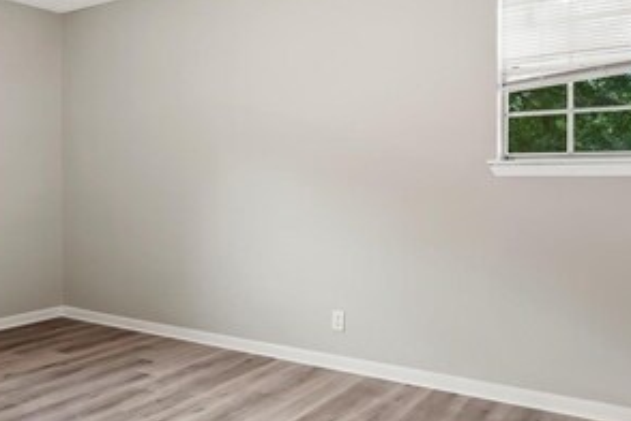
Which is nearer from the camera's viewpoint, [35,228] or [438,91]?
[438,91]

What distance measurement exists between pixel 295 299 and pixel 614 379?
174 centimetres

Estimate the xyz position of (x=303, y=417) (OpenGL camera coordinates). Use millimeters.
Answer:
(-87, -1025, -3362)

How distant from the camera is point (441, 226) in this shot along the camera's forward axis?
153 inches

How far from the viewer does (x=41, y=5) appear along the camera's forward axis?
4.89 metres

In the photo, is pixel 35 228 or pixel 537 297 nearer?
pixel 537 297

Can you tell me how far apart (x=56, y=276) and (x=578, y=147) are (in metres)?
3.96

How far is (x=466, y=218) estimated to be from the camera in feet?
12.5

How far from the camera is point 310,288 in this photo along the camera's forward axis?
4.28 m

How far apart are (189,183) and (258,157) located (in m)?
0.63

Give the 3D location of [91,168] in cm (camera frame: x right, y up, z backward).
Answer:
(-188, 35, -514)

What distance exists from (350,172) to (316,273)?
69 centimetres

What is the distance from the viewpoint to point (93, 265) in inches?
203

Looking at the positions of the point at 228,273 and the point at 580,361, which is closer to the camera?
the point at 580,361

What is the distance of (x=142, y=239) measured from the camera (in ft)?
16.1

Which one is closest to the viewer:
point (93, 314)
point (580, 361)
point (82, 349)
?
point (580, 361)

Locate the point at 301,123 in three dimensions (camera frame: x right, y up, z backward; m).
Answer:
(-0.11, 0.57, -4.26)

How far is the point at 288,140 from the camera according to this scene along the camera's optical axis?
4.31 meters

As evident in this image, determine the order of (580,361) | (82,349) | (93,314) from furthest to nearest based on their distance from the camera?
(93,314) → (82,349) → (580,361)

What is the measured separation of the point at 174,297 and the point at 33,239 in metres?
1.34

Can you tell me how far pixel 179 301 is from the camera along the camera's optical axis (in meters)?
4.78

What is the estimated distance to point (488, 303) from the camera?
3.79 meters

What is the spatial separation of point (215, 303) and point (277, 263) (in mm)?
606
